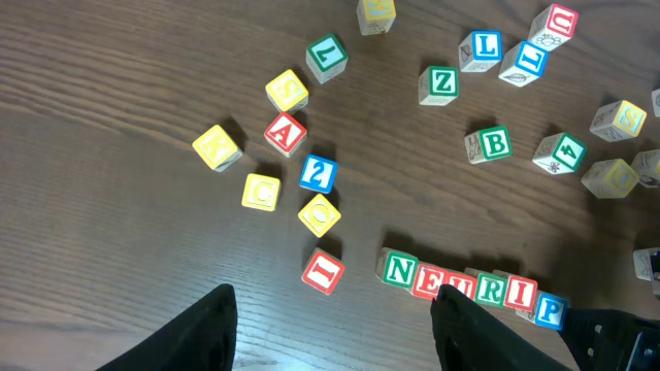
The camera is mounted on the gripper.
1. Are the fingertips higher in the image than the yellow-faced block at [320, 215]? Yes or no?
No
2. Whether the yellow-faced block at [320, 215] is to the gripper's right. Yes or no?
No
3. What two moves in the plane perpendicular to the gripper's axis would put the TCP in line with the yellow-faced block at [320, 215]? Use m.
Left by 0.011 m / down by 0.087 m
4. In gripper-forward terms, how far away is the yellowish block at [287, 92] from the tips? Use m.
0.247 m
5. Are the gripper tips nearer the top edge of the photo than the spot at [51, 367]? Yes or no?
Yes
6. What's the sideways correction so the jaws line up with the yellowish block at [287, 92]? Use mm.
Left by 42 mm
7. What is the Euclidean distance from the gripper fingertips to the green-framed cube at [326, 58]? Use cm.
26.9 cm
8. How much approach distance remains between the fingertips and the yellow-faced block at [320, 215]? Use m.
0.193 m
